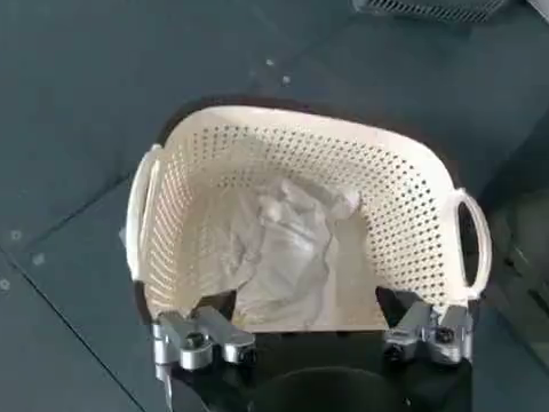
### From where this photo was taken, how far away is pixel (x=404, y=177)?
Around 55.6 centimeters.

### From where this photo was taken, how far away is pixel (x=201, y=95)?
Around 69.4 centimeters.

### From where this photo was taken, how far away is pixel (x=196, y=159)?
Around 53.0 centimeters.

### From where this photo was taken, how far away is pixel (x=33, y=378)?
Around 49.4 centimeters.

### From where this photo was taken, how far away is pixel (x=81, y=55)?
Around 66.6 centimeters.

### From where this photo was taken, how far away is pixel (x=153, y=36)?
Around 71.4 centimeters.

